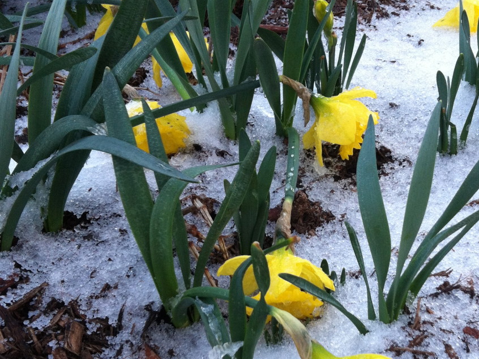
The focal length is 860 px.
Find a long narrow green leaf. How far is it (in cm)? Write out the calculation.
Pixel: (373, 210)
Edges: (368, 118), (384, 319)
Size in pixels = sqrt((384 - 368)^2 + (319 - 118)^2) = 202 px
Physical size ≈ 14.5 cm
Depth = focal length * physical size / size in pixels = 860 * 14.5 / 202 = 61.7 cm
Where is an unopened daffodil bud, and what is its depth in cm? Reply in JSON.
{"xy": [320, 16], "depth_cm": 81.3}
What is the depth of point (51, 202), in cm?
69.8
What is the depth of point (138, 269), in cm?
70.2
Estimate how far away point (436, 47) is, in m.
1.052
